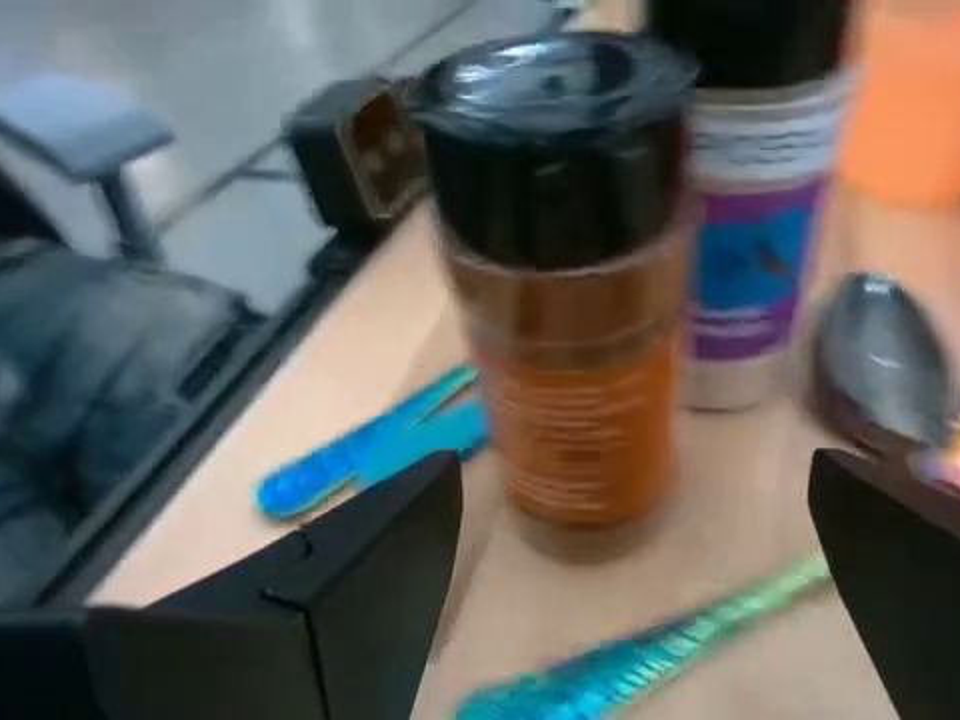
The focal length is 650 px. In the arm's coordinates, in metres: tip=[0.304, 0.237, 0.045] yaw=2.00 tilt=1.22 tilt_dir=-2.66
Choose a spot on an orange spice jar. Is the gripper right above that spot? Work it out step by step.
Orange spice jar: pixel (559, 301)
Spot straight below the gripper: (649, 613)
Gap right in the picture ≈ -0.009 m
Gap up in the picture ≈ 0.014 m
Picture right, in the arm's axes = (cos(yaw), sin(yaw)) = (cos(2.00), sin(2.00)) = (-0.416, 0.909)
Picture up, in the arm's axes = (-sin(yaw), cos(yaw)) = (-0.909, -0.416)
Move = gap right × picture right + gap up × picture up = -0.009 × (-0.416, 0.909) + 0.014 × (-0.909, -0.416) = (-0.009, -0.014) m
Target = tip + move = (0.304, 0.237) + (-0.009, -0.014) = (0.295, 0.223) m
Distance to move = √((-0.009)² + (-0.014)²) = 0.017 m
Lined up (within 0.02 m)? 0.017 < 0.02, so yes
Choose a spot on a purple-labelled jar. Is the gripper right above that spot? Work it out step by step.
Purple-labelled jar: pixel (759, 183)
Spot straight below the gripper: (649, 613)
Gap right in the picture ≈ 0.032 m
Gap up in the picture ≈ 0.057 m
Picture right, in the arm's axes = (cos(yaw), sin(yaw)) = (cos(2.00), sin(2.00)) = (-0.416, 0.909)
Picture up, in the arm's axes = (-sin(yaw), cos(yaw)) = (-0.909, -0.416)
Move = gap right × picture right + gap up × picture up = 0.032 × (-0.416, 0.909) + 0.057 × (-0.909, -0.416) = (-0.065, 0.005) m
Target = tip + move = (0.304, 0.237) + (-0.065, 0.005) = (0.239, 0.242) m
Distance to move = √((-0.065)² + 0.005²) = 0.065 m
Lined up (within 0.02 m)? 0.065 ≥ 0.02, so no
